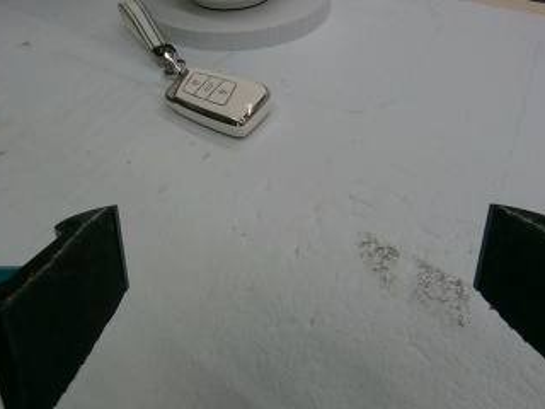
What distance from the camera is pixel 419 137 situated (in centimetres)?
21.7

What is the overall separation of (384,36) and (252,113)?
0.494 ft

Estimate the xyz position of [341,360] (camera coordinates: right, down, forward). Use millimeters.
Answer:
(25, 58, 138)

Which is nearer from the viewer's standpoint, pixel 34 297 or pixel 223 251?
pixel 34 297

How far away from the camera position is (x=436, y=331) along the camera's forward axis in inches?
5.69

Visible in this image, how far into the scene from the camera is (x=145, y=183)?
0.198 meters

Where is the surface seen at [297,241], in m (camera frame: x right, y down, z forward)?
(0.011, 0.017, 0.172)

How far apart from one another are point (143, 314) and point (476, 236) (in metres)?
0.151

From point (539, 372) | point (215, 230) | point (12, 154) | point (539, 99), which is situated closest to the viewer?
point (539, 372)

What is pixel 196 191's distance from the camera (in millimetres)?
193

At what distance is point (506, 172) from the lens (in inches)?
7.79

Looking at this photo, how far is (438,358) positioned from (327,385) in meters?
0.043

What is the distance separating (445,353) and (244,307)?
0.078m

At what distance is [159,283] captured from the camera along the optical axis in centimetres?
15.9

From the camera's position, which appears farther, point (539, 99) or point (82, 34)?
point (82, 34)

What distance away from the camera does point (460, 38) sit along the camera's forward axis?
0.291m

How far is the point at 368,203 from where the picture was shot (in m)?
0.186
